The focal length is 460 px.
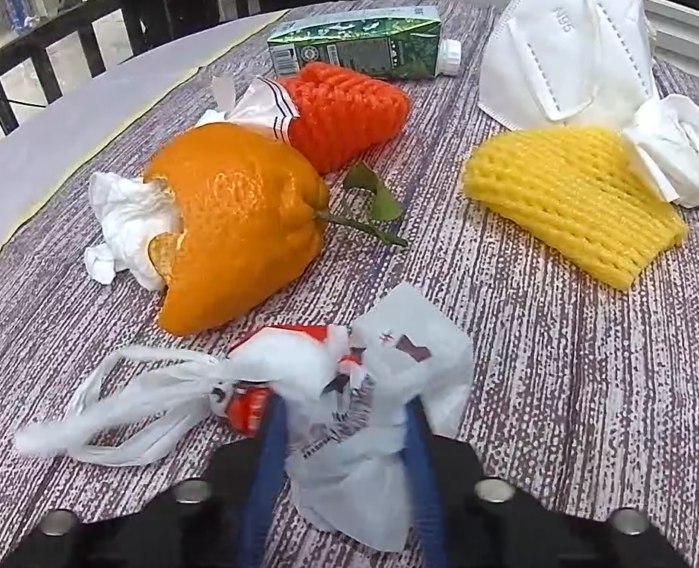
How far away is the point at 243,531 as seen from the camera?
0.071 metres

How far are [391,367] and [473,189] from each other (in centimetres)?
10.0

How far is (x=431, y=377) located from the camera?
0.120 metres

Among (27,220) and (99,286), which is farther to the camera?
(27,220)

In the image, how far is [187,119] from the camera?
310 millimetres

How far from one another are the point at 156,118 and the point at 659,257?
0.348 meters

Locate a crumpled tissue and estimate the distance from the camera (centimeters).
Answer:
(677, 147), 17.6 centimeters

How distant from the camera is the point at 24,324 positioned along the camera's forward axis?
0.188 m

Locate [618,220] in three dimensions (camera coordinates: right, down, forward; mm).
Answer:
(110, -26, 163)

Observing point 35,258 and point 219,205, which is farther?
point 35,258

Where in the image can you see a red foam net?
(345, 117)

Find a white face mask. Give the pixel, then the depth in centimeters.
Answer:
(566, 42), 20.3 centimeters

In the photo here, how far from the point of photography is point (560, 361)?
14.4 cm

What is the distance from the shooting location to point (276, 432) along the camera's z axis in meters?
0.105

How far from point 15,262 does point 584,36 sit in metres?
0.352

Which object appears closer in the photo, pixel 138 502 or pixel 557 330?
pixel 138 502

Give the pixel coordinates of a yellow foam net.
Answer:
(575, 208)

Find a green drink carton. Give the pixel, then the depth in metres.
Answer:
(359, 48), 0.279 metres

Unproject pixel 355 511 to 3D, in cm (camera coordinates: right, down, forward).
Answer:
(0.2, 6.0, 11.0)

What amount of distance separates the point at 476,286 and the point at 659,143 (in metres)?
0.114

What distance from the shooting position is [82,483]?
0.430 ft

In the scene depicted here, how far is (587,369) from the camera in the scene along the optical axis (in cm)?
14.0
